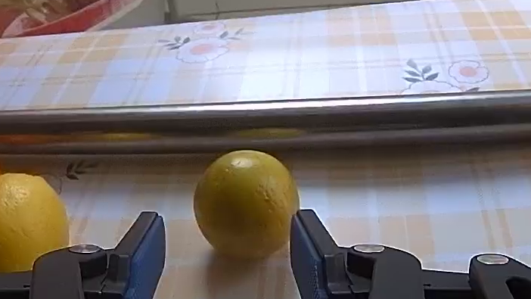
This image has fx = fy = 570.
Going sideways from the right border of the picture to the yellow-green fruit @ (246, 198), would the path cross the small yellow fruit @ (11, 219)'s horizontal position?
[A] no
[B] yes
A
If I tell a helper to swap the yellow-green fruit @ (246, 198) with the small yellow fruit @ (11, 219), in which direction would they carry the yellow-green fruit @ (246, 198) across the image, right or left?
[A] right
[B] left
B
